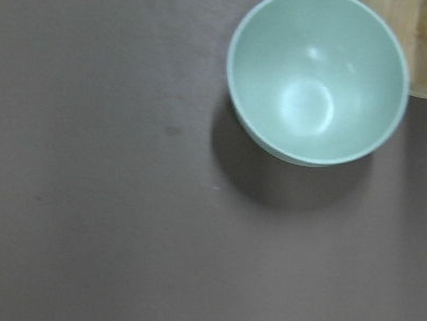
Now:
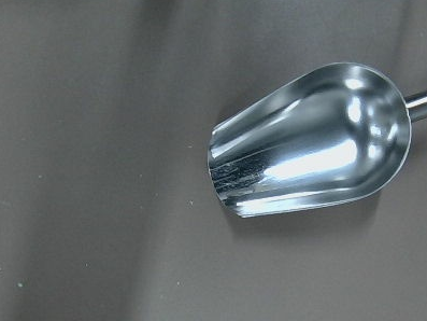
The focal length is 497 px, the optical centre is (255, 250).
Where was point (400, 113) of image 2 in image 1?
out of view
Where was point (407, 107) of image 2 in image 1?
out of view
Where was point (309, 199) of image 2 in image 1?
out of view
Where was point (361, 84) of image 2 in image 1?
out of view
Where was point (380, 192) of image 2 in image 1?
out of view
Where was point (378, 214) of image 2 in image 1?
out of view
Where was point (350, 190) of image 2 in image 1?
out of view
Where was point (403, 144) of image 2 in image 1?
out of view
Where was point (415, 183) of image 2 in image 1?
out of view
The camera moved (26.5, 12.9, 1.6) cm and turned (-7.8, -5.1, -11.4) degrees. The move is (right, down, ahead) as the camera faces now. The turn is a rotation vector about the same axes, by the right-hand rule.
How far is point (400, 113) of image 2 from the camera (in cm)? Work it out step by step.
Match in image 1: out of view, so can't triangulate
Depth by eye ≈ 34.6 cm
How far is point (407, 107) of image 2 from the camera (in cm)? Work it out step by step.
Match in image 1: out of view, so can't triangulate
Depth by eye ≈ 34.4 cm
